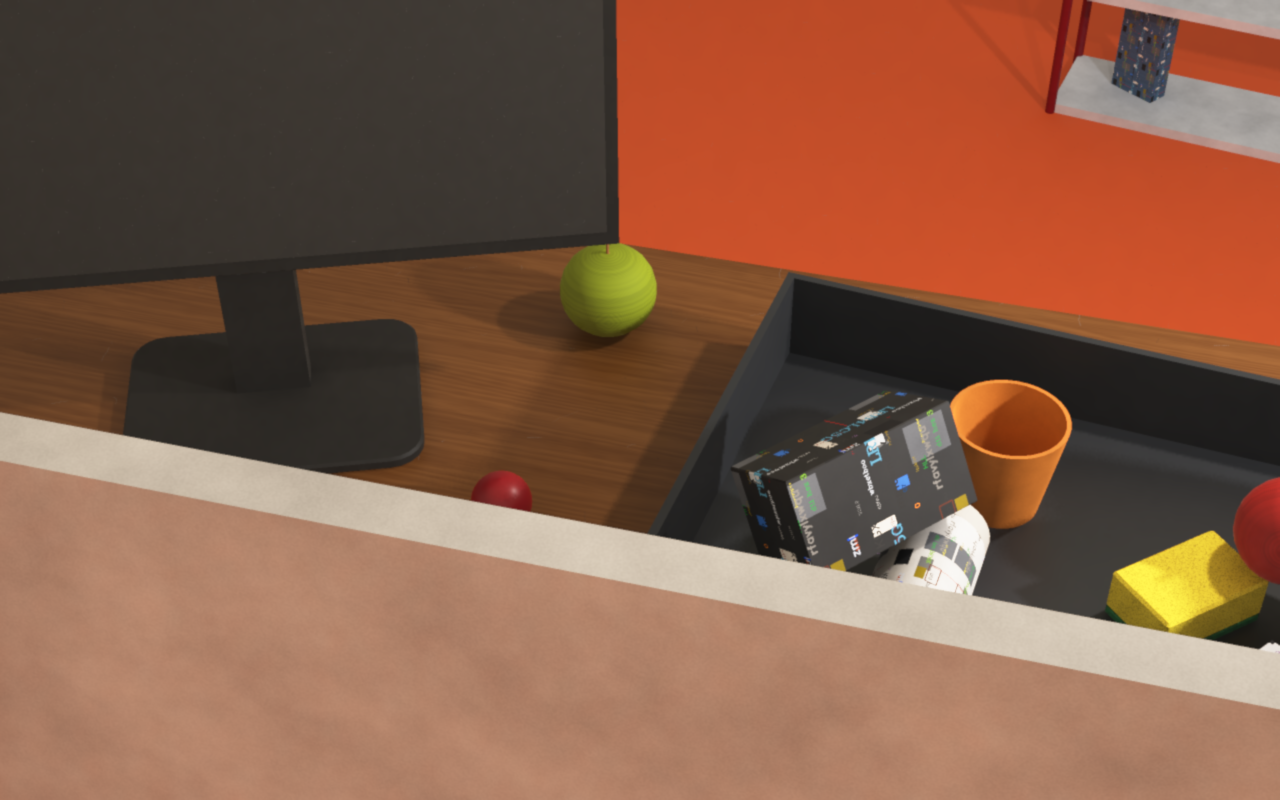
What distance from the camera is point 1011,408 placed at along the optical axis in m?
1.297

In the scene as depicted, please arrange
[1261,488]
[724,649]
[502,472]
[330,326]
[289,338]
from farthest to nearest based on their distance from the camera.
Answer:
[330,326] → [289,338] → [502,472] → [1261,488] → [724,649]

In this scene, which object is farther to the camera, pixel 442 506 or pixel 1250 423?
pixel 1250 423

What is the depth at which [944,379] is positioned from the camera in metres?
1.396

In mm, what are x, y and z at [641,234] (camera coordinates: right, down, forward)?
(2, -261, 2904)

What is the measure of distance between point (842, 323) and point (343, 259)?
0.378 meters

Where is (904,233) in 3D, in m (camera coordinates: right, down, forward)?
(0.417, -0.263, 2.904)

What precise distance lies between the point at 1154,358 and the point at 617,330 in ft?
1.319

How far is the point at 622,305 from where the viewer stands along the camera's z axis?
1413 millimetres

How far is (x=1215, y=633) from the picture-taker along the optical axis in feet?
3.942

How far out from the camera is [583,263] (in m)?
1.420

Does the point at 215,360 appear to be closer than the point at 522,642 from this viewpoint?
No

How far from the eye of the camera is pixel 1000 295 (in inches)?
109.42

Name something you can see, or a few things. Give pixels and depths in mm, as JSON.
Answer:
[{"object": "sponge", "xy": [1188, 590], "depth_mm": 1188}, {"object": "monitor", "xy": [294, 182], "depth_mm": 1265}]

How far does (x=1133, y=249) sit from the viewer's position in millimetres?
2869

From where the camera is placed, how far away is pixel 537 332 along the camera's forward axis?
4.793 ft

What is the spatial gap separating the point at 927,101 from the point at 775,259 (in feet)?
1.808

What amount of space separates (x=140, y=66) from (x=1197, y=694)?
902 millimetres
